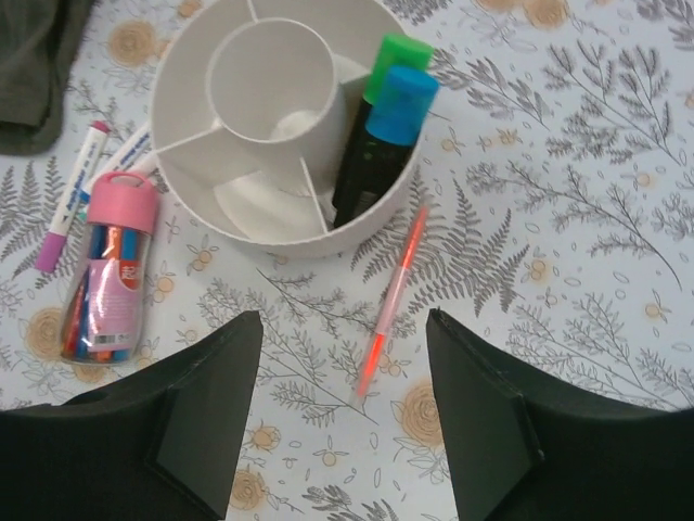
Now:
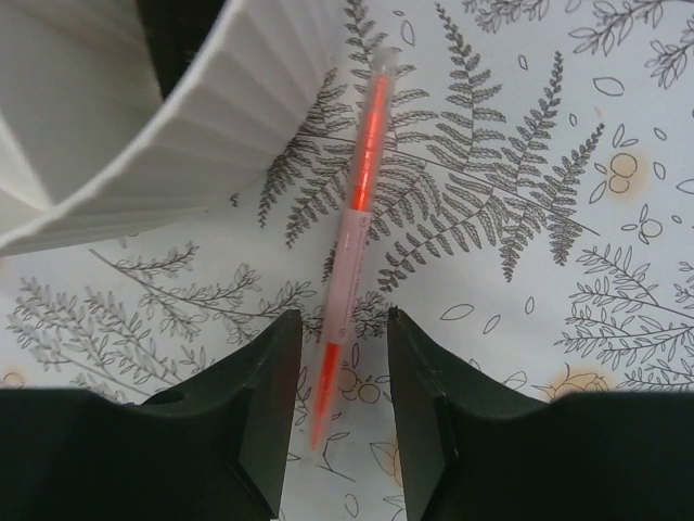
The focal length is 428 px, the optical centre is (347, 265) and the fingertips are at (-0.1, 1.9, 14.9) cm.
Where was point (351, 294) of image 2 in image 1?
[394, 310]
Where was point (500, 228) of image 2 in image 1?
[474, 288]
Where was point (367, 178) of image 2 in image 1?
[410, 252]
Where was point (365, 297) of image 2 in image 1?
[400, 314]
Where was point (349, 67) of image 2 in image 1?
[409, 200]
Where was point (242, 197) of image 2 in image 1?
[344, 253]
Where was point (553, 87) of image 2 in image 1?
[506, 224]
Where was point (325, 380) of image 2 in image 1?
[373, 357]
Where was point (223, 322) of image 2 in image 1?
[320, 318]
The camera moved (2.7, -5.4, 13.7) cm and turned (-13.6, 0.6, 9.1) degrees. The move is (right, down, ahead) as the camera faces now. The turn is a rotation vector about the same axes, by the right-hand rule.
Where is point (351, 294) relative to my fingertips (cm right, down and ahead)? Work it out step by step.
Same point in image 1: (394, 310)
Lens distortion: small
Corrected for the turn = (394, 310) rotated by (13.6, -0.6, -9.1) degrees = (388, 201)
Parallax in y = 201 − 294 = -93 px
Pixels from centre = 201 − 265 = -64 px
Depth = (focal length × move down − pixels from centre × move ahead) / parallax = (428 × (-5.4) − (-64) × 13.7) / (-93) = (-2311.2 − (-876.8)) / (-93) = -1434.4 / (-93) = 15.4 cm
Right of the camera = (x − centre x) × depth / focal length = (351 − 347) × 15.4 / 428 = 0.1 cm
Down from the camera = (y − centre y) × depth / focal length = (294 − 265) × 15.4 / 428 = 1.0 cm
From the fingertips = (right, down, depth) − fingertips = (0.1, 1.0, 15.4) − (-0.1, 1.9, 14.9) = (0.2, -0.9, 0.5) cm
Between the fingers? maybe
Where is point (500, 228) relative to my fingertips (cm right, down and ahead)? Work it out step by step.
Same point in image 1: (474, 288)
Lens distortion: small
Corrected for the turn = (474, 288) rotated by (13.6, -0.6, -9.1) degrees = (466, 165)
Parallax in y = 165 − 228 = -63 px
Pixels from centre = 165 − 265 = -100 px
Depth = (focal length × move down − pixels from centre × move ahead) / parallax = (428 × (-5.4) − (-100) × 13.7) / (-63) = (-2311.2 − (-1370)) / (-63) = -941.2 / (-63) = 14.9 cm
Right of the camera = (x − centre x) × depth / focal length = (500 − 347) × 14.9 / 428 = 5.3 cm
Down from the camera = (y − centre y) × depth / focal length = (228 − 265) × 14.9 / 428 = -1.3 cm
From the fingertips = (right, down, depth) − fingertips = (5.3, -1.3, 14.9) − (-0.1, 1.9, 14.9) = (5.4, -3.2, 0.0) cm
Between the fingers? no
